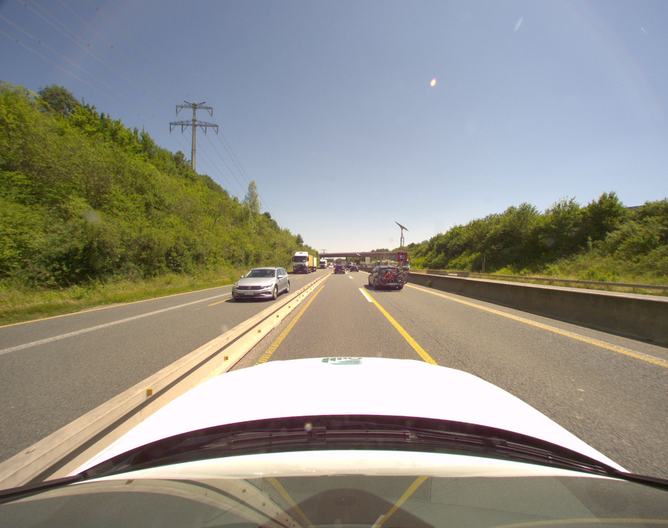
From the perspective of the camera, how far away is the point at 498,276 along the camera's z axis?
3816 centimetres

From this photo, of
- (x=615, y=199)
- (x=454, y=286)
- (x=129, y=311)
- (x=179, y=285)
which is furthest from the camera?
(x=615, y=199)

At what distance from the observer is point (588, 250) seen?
3262 cm

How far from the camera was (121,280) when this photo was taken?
14432 mm

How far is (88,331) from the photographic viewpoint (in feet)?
19.4

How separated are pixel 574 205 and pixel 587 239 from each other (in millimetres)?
5320

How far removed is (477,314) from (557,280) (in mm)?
28694

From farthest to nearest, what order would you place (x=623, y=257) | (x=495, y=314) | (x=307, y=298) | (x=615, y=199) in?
(x=615, y=199) → (x=623, y=257) → (x=307, y=298) → (x=495, y=314)

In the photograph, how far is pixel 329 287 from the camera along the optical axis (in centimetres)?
1695

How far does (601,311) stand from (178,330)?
9.99 meters

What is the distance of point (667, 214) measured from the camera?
27366 mm

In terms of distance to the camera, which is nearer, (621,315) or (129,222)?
(621,315)

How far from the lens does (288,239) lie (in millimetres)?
74204

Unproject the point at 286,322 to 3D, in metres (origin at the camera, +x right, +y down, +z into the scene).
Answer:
(-1.39, 1.60, 6.71)

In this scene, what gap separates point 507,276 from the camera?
36.0 m

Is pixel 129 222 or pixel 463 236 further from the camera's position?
pixel 463 236

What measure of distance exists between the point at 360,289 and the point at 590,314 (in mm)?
10217

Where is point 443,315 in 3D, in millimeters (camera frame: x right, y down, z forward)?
(3058, 1520, 7314)

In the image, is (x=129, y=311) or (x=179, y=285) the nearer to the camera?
(x=129, y=311)

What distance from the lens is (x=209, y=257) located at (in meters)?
25.5

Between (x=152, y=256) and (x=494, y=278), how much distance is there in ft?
140

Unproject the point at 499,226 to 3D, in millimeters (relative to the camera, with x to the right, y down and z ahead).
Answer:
(31900, -6972, 49531)

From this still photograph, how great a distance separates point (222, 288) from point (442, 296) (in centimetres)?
1421
